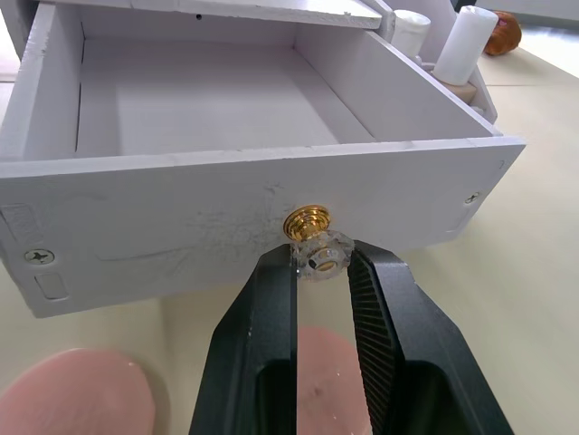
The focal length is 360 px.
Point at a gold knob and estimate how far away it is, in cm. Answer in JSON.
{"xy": [308, 221], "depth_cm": 9.5}
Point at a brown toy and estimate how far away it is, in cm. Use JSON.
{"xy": [505, 38], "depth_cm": 55.0}
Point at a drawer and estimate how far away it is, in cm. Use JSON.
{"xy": [166, 136], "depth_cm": 14.5}
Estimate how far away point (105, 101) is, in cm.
15.5
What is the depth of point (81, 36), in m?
0.183
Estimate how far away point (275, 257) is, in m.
0.084
